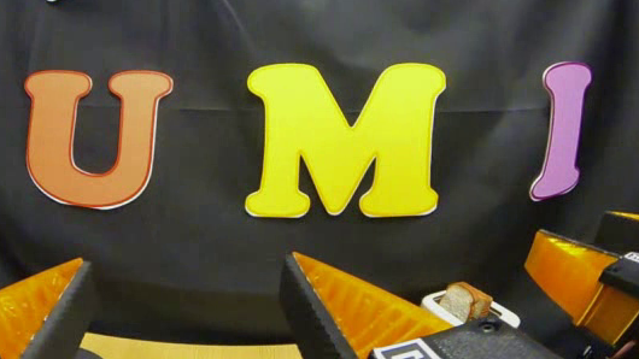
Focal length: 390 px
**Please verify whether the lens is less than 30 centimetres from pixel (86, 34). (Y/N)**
N

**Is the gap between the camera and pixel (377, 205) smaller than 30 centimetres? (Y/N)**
N

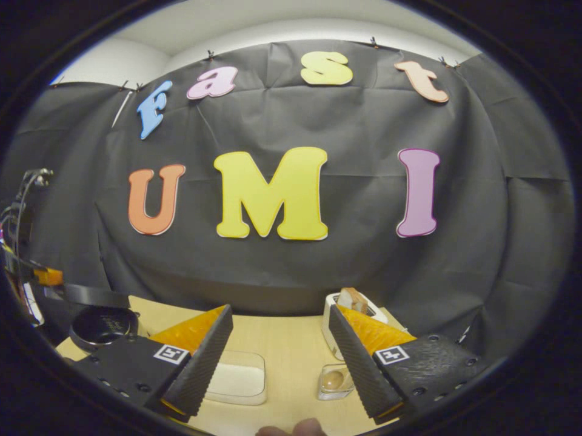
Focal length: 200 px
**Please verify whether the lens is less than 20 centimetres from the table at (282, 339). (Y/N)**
N

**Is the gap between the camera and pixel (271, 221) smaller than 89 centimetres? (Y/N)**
Y

